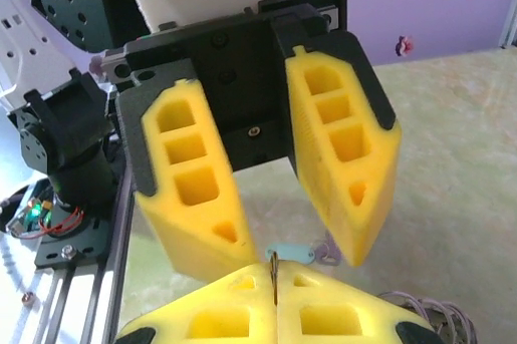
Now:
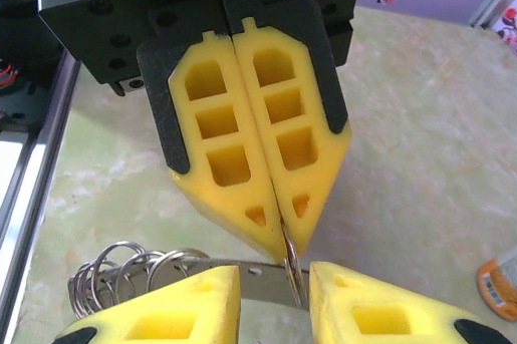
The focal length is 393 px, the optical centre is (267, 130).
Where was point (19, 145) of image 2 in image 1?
[91, 277]
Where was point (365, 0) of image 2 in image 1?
[382, 58]
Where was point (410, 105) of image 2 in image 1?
[453, 145]
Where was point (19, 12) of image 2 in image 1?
[79, 161]
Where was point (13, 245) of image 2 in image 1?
out of view
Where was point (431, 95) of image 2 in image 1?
[473, 129]
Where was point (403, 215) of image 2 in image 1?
[473, 261]
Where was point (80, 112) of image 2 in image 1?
[139, 234]
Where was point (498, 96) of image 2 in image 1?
out of view
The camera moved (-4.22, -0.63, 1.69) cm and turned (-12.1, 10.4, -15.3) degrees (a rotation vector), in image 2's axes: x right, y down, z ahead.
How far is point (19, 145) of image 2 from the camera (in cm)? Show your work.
In image 1: (91, 277)
Lens distortion: small
Corrected for the turn = (91, 277) rotated by (12.1, -10.4, 15.3) degrees = (-17, 136)
Disparity in x = -17 - 19 = -36 px
Pixels from centre = -17 - 267 = -284 px
Depth = (focal length · move right - pixels from centre · move ahead) / disparity = (393 · (-4.22) - (-284) · 1.69) / (-36) = (-1658.46 - (-479.96)) / (-36) = -1178.5 / (-36) = 32.7 cm
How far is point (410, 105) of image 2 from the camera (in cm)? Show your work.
In image 1: (453, 145)
Lens distortion: small
Corrected for the turn = (453, 145) rotated by (12.1, -10.4, 15.3) degrees = (374, 101)
Disparity in x = 374 - 410 = -36 px
Pixels from centre = 374 - 267 = 107 px
Depth = (focal length · move right - pixels from centre · move ahead) / disparity = (393 · (-4.22) - 107 · 1.69) / (-36) = (-1658.46 - 180.83) / (-36) = -1839.29 / (-36) = 51.1 cm
